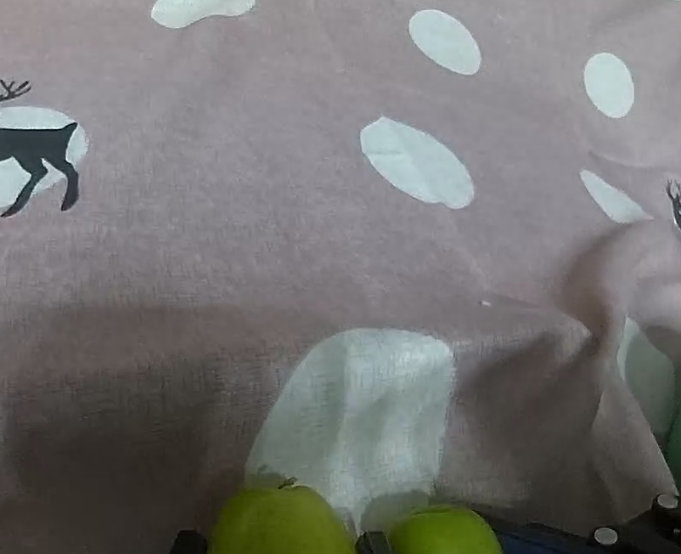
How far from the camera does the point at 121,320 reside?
0.457 ft

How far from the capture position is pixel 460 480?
0.151 metres

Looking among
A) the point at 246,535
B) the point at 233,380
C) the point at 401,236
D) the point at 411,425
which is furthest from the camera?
the point at 401,236

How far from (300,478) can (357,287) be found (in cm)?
8.3

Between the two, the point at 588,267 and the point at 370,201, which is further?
the point at 588,267

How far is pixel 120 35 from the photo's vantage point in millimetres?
265

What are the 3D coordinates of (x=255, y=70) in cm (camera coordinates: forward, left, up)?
(27.4, 4.3, 11.7)

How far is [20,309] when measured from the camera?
0.422 feet

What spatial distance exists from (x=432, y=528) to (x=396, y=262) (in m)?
0.118

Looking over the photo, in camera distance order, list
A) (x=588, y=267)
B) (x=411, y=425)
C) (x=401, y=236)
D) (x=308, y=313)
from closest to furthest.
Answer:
(x=411, y=425)
(x=308, y=313)
(x=401, y=236)
(x=588, y=267)

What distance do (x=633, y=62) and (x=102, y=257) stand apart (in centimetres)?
55.7

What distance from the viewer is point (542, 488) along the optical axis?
0.502ft

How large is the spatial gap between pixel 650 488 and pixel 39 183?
0.806 ft

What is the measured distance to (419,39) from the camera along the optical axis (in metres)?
0.391

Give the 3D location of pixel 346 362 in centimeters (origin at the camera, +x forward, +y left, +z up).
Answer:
(13.1, -0.2, -2.1)

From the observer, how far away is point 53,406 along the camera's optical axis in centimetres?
9.4

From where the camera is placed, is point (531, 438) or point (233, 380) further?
point (531, 438)

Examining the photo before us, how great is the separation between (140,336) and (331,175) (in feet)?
0.413

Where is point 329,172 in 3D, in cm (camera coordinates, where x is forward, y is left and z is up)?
(23.6, 0.4, 4.8)

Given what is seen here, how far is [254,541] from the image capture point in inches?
3.59

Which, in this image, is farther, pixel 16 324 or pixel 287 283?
pixel 287 283

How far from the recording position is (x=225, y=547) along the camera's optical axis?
3.64 inches

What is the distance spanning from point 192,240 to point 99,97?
102 mm
